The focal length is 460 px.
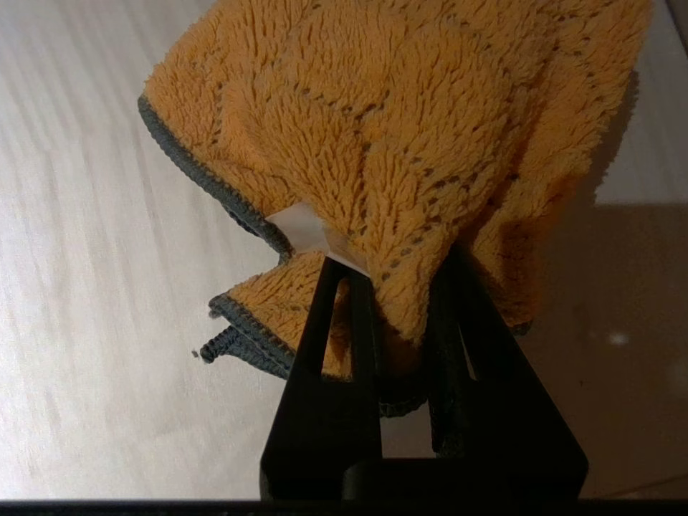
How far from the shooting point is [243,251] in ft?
0.651

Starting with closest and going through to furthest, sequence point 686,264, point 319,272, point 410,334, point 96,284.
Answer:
point 410,334 → point 319,272 → point 686,264 → point 96,284

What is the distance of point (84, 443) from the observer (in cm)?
20.5

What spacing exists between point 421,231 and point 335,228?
0.071 ft

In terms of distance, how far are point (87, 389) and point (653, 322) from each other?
0.237 meters

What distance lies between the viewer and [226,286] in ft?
0.650

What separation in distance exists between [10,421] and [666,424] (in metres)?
0.275

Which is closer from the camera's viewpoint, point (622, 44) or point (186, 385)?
point (622, 44)

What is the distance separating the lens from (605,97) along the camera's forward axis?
119 millimetres

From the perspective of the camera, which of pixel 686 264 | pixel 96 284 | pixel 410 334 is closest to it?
pixel 410 334

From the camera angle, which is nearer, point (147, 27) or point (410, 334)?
point (410, 334)

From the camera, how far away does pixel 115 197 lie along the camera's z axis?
0.690 ft

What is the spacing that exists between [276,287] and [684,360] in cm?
15.7

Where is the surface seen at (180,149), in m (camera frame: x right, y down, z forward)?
(-0.048, -0.032, 0.138)

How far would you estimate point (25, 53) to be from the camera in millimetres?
223

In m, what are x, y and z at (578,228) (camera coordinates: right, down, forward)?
(0.092, -0.011, 0.179)

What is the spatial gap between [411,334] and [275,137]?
0.195 feet

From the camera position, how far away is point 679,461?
0.553ft

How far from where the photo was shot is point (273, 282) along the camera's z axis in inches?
5.03

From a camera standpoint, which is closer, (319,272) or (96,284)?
(319,272)

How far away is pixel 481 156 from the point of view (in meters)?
0.109

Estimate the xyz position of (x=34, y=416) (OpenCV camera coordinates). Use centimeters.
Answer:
(-13.8, 7.0, 20.9)

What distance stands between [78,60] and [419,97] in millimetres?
186
